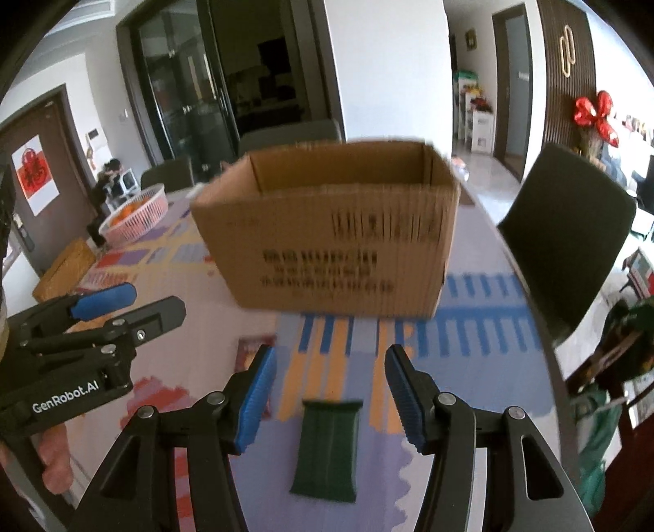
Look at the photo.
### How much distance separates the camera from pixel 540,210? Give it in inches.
Approximately 19.3 in.

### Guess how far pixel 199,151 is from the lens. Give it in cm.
Approximately 153.1 cm.

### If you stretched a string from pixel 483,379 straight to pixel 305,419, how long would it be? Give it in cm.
Approximately 17.0 cm.

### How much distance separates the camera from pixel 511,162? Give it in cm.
Approximately 235.6 cm.

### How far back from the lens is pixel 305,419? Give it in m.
Approximately 0.192 m.

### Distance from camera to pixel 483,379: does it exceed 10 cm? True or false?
True.

